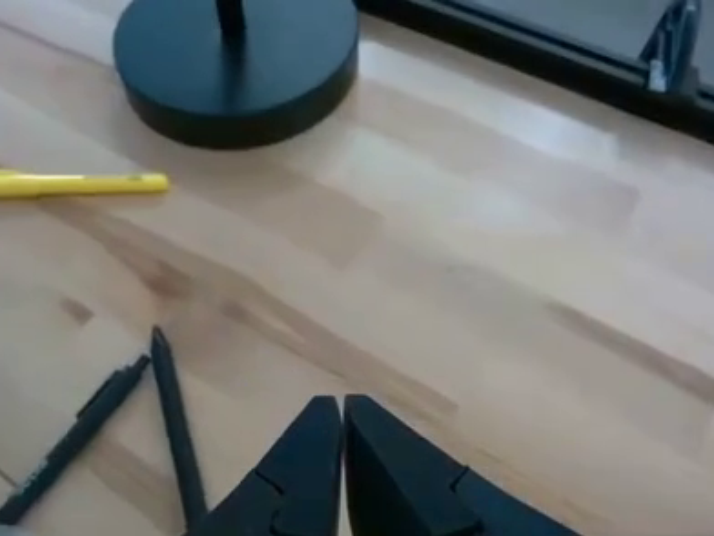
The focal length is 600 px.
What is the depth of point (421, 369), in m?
0.284
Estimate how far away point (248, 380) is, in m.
0.286
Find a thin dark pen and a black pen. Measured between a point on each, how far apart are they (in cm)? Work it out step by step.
Thin dark pen: pixel (192, 491), depth ≈ 25.7 cm
Black pen: pixel (122, 381), depth ≈ 28.3 cm
Difference in the image plane ≈ 5.9 cm
Depth difference = 28.3 − 25.7 = 2.6 cm
Total distance = √(difference in the image plane² + depth difference²) = √(5.9² + 2.6²) = 6.4 cm
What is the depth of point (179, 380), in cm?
28.9
